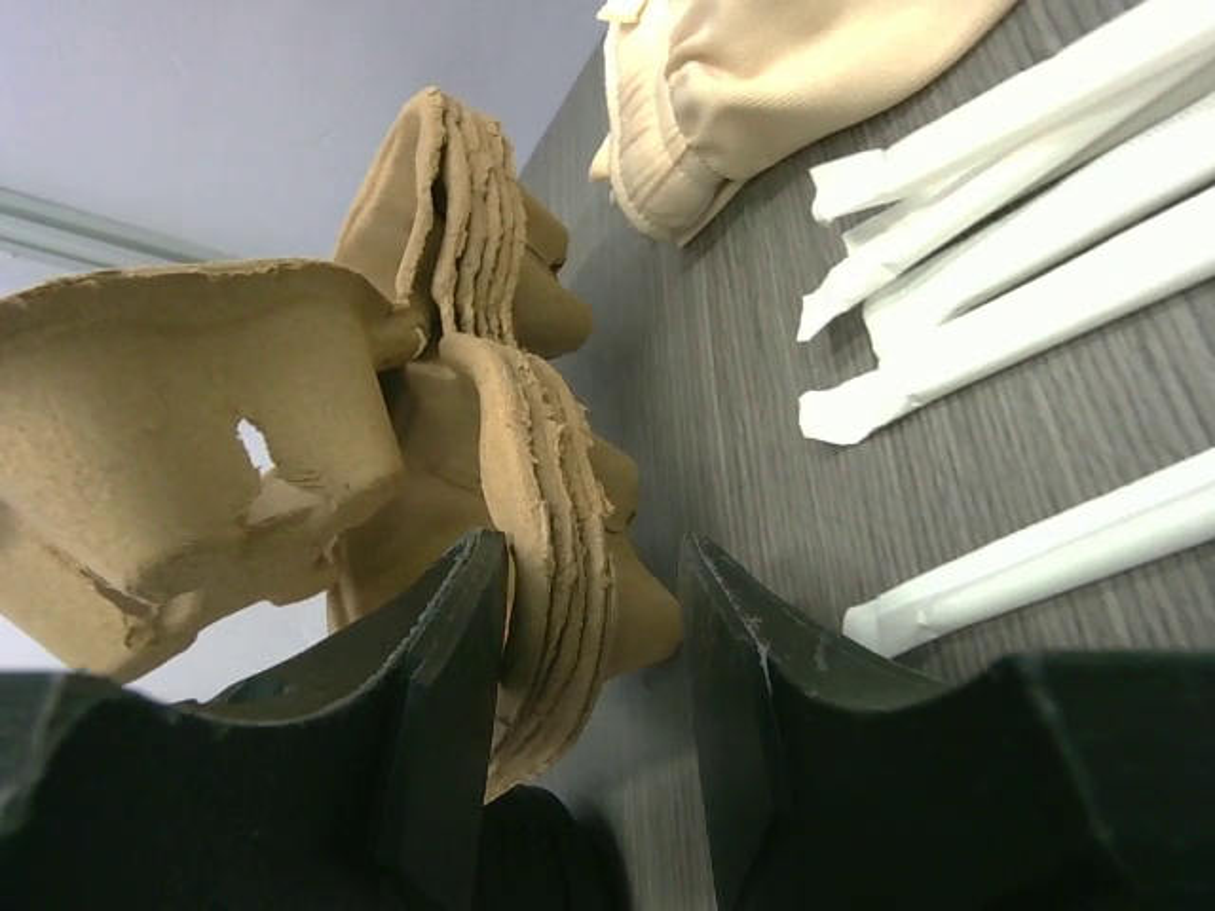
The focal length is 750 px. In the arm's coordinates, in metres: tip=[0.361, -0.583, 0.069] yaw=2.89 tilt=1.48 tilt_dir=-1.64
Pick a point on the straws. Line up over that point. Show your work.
Straws: at (1024, 319)
Going straight down, the gripper lands at: (603, 552)
Error right in the image ~ 0.071 m
Error up in the image ~ 0.024 m
Image right, in the arm's axes = (cos(yaw), sin(yaw)) = (cos(2.89), sin(2.89)) = (-0.969, 0.249)
Image up, in the arm's axes = (-sin(yaw), cos(yaw)) = (-0.249, -0.969)
Move = error right * image right + error up * image up = 0.071 * (-0.969, 0.249) + 0.024 * (-0.249, -0.969) = (-0.075, -0.006) m
Goal = tip + move = (0.361, -0.583) + (-0.075, -0.006) = (0.286, -0.589) m
Length of the move = sqrt((-0.075)**2 + (-0.006)**2) = 0.075 m
Already lined up (within 0.02 m)? 0.075 >= 0.02, so no
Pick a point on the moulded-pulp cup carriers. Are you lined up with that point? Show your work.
Moulded-pulp cup carriers: at (504, 456)
Going straight down, the gripper lands at: (603, 552)
Error right in the image ~ 0.005 m (as if seen from straight overhead; perspective puts the point's pixel left of the landing spot)
Error up in the image ~ 0.014 m
Image right, in the arm's axes = (cos(yaw), sin(yaw)) = (cos(2.89), sin(2.89)) = (-0.969, 0.249)
Image up, in the arm's axes = (-sin(yaw), cos(yaw)) = (-0.249, -0.969)
Move = error right * image right + error up * image up = 0.005 * (-0.969, 0.249) + 0.014 * (-0.249, -0.969) = (-0.008, -0.012) m
Goal = tip + move = (0.361, -0.583) + (-0.008, -0.012) = (0.353, -0.595) m
Length of the move = sqrt((-0.008)**2 + (-0.012)**2) = 0.014 m
Lined up (within 0.02 m)? 0.014 < 0.02, so yes
